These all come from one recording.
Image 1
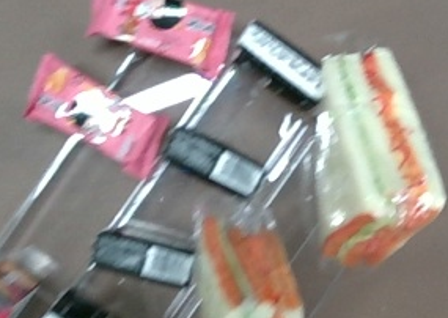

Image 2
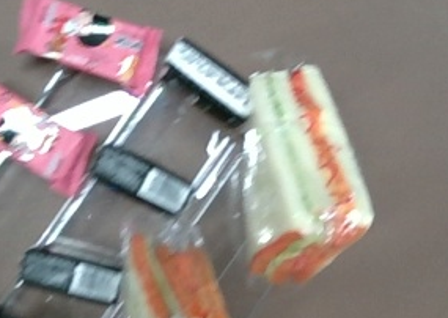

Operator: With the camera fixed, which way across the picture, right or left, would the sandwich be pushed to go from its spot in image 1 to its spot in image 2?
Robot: left
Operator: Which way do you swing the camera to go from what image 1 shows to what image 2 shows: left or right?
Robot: right
